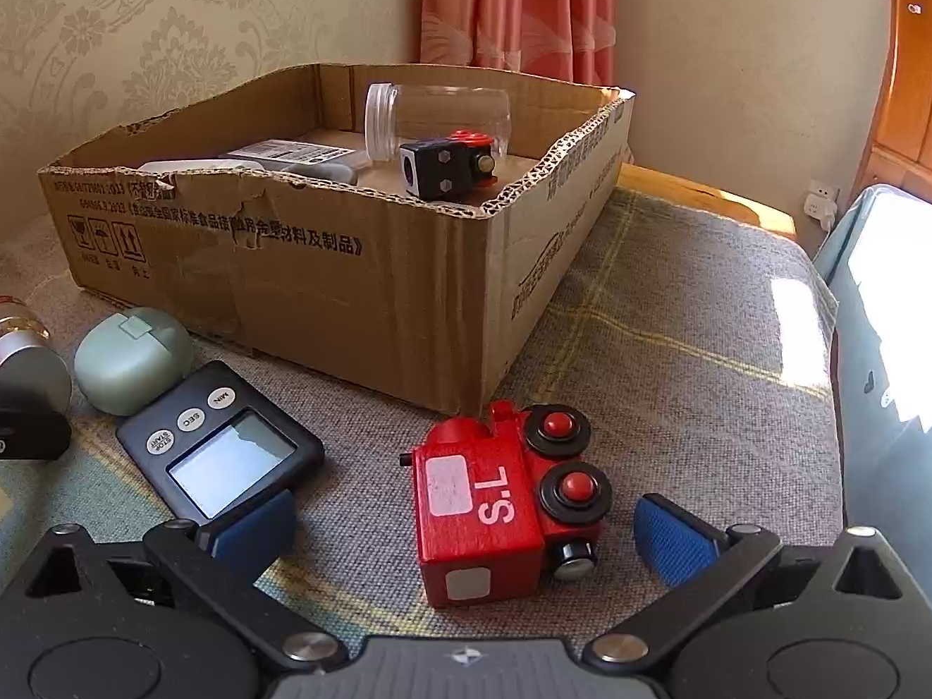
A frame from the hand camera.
Would panning the wrist camera slightly right bring the black timer nearer the image centre? Return JSON.
=> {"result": "no"}
After mirroring the image top-to-bottom, is the black timer on the right or left side? Return JSON.
=> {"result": "left"}
